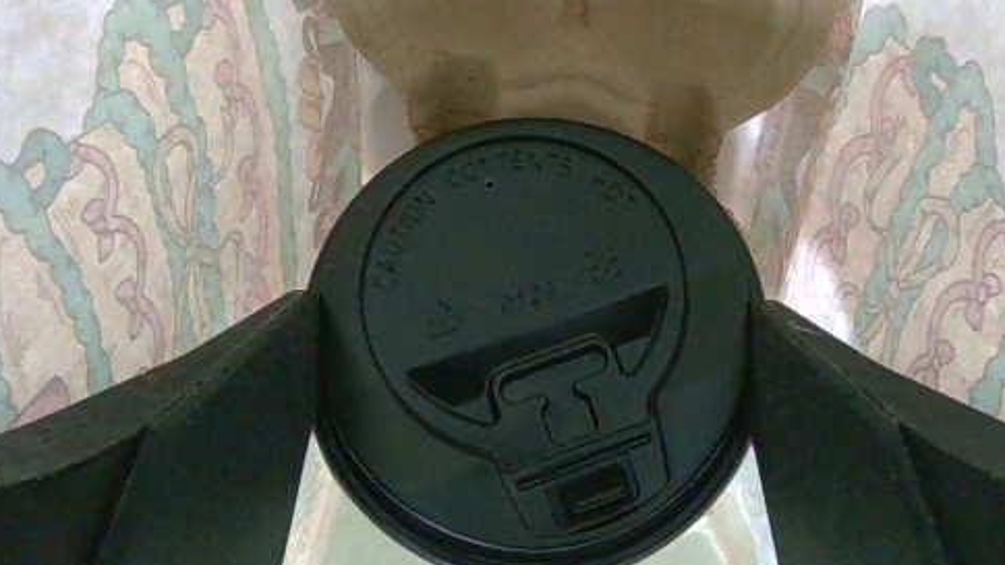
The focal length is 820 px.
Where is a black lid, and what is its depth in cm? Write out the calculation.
Location: (535, 288)
Opposite edges: (324, 351), (747, 351)
Span in pixels = 747 - 324 = 423 px
Actual span ≈ 6.9 cm
Depth = focal length × actual span / span in pixels = 820 × 6.9 / 423 = 13.4 cm
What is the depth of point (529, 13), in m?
0.151
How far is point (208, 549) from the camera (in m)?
0.096
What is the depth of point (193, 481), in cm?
9.2
